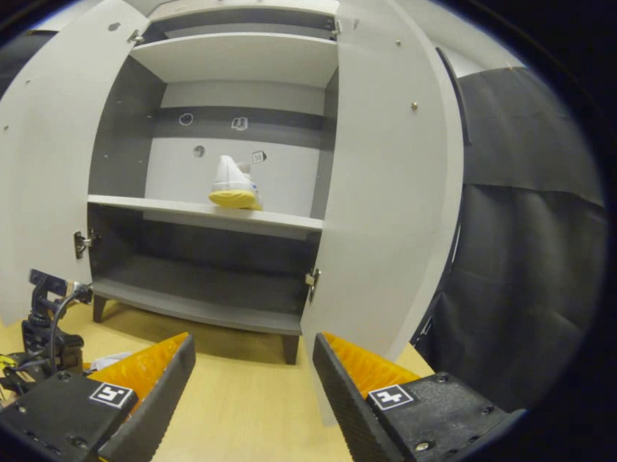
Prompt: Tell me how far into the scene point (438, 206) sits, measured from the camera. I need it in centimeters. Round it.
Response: 13 centimeters.

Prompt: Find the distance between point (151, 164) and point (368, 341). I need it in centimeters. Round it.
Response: 73 centimeters.

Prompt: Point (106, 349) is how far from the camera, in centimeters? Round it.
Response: 27 centimeters.

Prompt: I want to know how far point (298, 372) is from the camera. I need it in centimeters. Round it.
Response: 39 centimeters.

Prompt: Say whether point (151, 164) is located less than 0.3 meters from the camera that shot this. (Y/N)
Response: N.

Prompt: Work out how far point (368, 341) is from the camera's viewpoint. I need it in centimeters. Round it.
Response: 17 centimeters.

